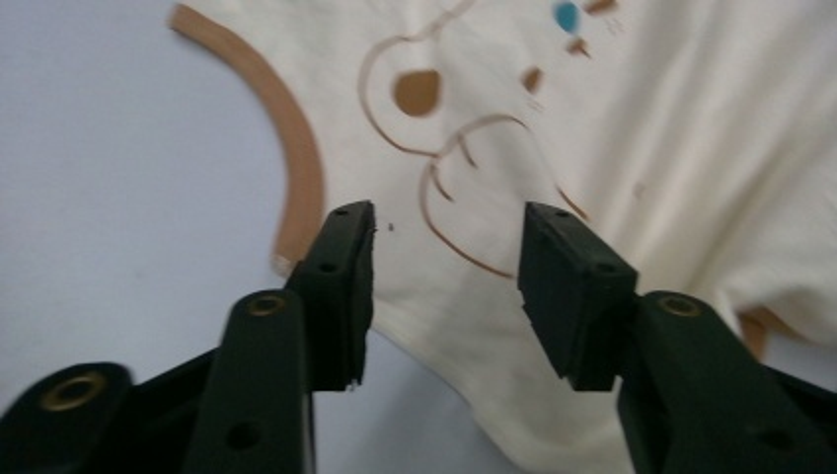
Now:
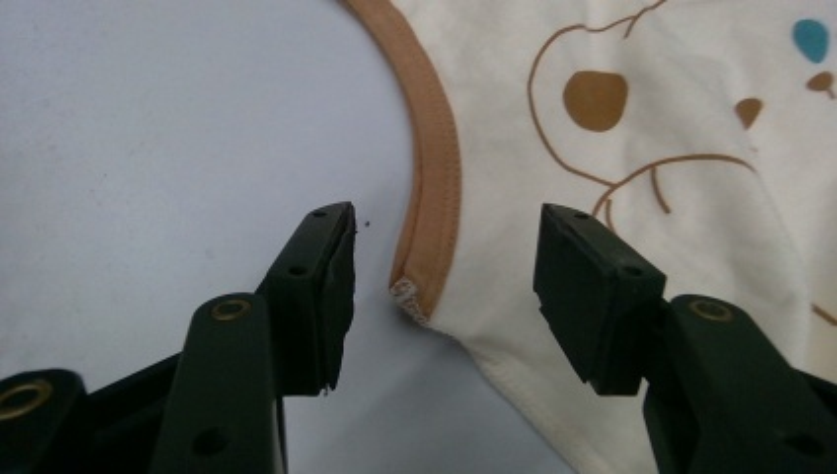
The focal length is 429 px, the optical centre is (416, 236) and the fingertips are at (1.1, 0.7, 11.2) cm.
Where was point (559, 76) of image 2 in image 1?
[385, 79]
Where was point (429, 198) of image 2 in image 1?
[299, 195]
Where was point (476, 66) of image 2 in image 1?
[321, 85]
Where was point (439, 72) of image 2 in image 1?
[295, 95]
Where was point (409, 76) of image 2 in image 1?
[273, 103]
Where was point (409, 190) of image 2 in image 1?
[289, 195]
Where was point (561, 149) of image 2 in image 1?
[395, 135]
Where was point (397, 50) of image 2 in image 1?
[261, 85]
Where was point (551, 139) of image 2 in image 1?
[386, 129]
